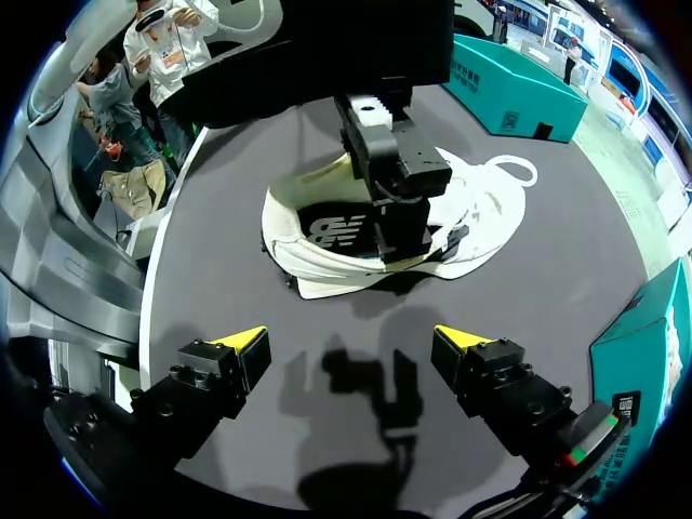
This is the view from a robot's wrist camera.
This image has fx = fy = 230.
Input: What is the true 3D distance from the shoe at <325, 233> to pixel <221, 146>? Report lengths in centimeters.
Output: A straight line from the shoe at <325, 233> to pixel <221, 146> would be 38.3 cm long.
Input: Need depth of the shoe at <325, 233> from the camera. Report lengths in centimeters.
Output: The range from the camera to the shoe at <325, 233> is 20.5 cm.
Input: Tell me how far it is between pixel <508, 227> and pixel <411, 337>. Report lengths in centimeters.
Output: A straight line from pixel <508, 227> to pixel <411, 337> would be 15.6 cm long.
